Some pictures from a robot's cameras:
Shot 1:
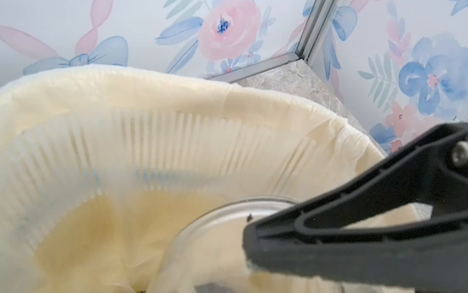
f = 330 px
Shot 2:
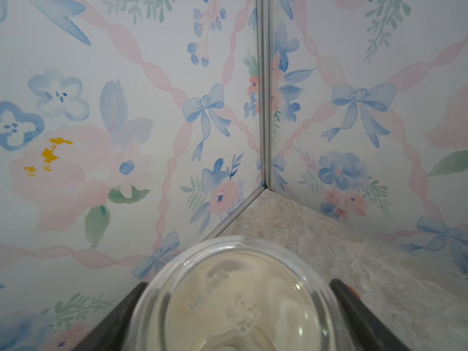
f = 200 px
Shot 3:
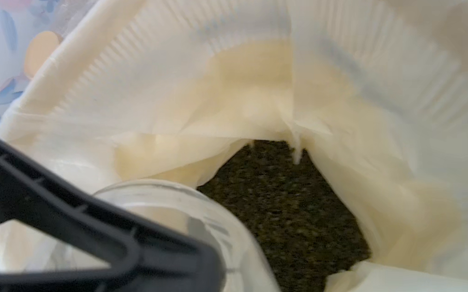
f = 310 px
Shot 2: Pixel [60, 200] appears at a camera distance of 35.3 cm.
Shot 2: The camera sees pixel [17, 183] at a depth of 30.9 cm.
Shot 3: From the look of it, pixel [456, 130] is 17.6 cm from the camera.
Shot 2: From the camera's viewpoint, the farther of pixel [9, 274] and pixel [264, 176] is pixel [264, 176].
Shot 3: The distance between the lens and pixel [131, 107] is 24.2 cm.
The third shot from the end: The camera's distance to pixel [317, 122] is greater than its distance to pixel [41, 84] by 4.0 cm.
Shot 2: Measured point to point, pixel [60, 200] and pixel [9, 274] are 13.2 cm apart.
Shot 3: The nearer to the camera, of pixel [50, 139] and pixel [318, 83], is pixel [50, 139].
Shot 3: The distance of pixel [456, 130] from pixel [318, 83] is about 11.3 cm.
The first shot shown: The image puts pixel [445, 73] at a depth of 59.7 cm.
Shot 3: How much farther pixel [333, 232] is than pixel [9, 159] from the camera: 30.2 cm.
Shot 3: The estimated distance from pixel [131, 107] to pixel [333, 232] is 26.3 cm.
